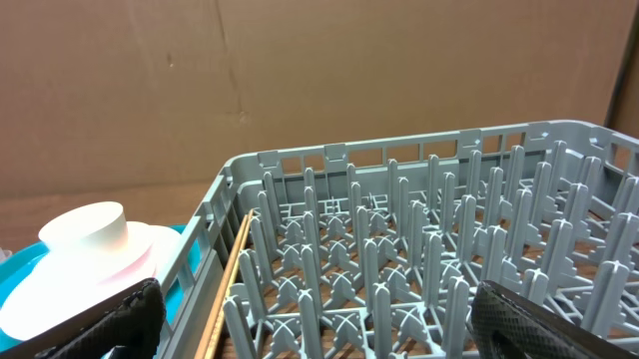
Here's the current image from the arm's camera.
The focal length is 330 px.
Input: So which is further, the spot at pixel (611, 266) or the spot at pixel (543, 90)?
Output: The spot at pixel (543, 90).
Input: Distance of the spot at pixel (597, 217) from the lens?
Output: 39.8 centimetres.
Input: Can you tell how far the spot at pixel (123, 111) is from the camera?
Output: 58.6 centimetres.
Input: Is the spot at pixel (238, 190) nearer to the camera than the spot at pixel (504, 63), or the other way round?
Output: The spot at pixel (238, 190).
